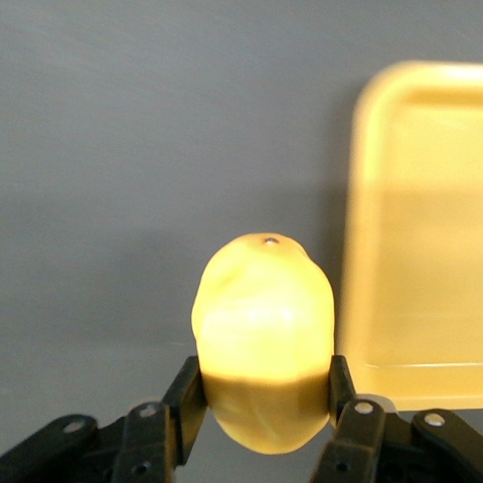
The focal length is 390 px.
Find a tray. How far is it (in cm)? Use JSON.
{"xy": [477, 267], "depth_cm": 31.6}
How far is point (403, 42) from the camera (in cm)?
26.4
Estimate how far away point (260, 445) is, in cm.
14.9
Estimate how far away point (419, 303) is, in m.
0.32
